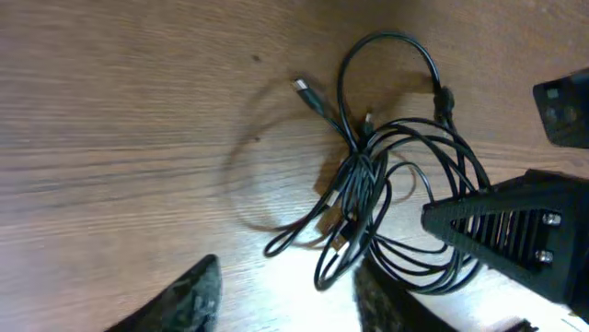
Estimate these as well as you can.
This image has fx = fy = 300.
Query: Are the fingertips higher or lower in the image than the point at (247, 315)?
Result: Higher.
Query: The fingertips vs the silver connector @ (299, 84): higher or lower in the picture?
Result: Lower.
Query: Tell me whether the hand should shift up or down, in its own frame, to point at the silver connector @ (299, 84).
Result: Up.
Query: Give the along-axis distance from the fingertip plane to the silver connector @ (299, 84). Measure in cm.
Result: 12.9 cm.
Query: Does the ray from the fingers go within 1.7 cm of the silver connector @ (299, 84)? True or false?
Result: False.
